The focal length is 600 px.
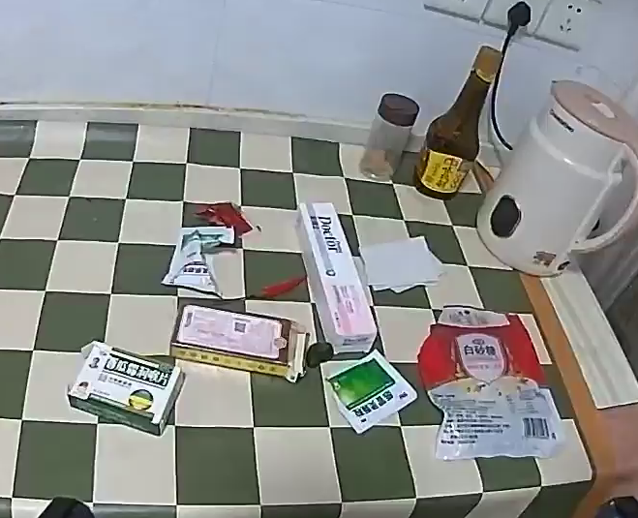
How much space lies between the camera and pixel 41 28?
2.226 ft

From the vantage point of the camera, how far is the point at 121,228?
67.8 cm

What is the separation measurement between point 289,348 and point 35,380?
10.38 inches

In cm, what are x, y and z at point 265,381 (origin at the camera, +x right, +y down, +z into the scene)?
(-5.3, 12.1, 57.7)

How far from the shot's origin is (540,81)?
2.836ft

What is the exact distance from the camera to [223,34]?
748mm

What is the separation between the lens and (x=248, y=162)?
2.695 ft

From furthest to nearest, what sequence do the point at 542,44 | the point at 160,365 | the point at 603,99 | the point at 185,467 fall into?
the point at 542,44
the point at 603,99
the point at 160,365
the point at 185,467

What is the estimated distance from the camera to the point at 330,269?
0.679m

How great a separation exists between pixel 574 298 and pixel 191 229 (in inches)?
21.06

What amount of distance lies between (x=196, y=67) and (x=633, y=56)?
687mm

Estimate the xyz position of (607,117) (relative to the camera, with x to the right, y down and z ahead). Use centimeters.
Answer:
(36.1, -18.8, 67.4)

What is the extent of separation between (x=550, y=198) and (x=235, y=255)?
402 millimetres

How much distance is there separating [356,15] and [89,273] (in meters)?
0.479

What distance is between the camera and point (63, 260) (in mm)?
622

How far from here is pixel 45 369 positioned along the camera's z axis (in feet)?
1.721

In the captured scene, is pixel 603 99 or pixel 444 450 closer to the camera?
pixel 444 450

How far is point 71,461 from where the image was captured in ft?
1.535

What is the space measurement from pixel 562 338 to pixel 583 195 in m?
0.191

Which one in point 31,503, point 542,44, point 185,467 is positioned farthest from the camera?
point 542,44

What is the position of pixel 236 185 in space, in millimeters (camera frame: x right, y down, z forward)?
(-109, -99, 780)

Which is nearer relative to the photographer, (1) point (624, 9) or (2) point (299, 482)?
(2) point (299, 482)

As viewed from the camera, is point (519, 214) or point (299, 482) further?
point (519, 214)
